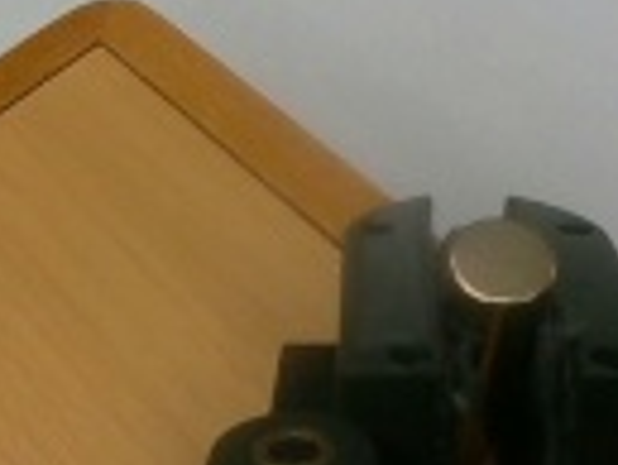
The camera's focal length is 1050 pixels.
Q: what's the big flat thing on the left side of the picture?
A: a light wooden panel or tabletop
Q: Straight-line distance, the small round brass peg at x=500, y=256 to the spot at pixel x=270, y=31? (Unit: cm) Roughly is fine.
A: ~9 centimeters
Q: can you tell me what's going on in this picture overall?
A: a dark gripper at the lower right has a round, metallic-topped peg between its jaws. behind it is a wooden surface with a darker orange-brown border and a rounded corner, against a plain grey background. the image is a bit blurry.
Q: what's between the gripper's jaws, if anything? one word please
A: peg
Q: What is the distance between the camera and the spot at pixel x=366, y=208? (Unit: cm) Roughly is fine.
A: ~13 centimeters
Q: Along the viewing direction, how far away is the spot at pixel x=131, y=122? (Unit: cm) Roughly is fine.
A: ~14 centimeters
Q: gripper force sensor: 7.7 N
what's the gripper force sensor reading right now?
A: the gripper force sensor reads 7.7 N.
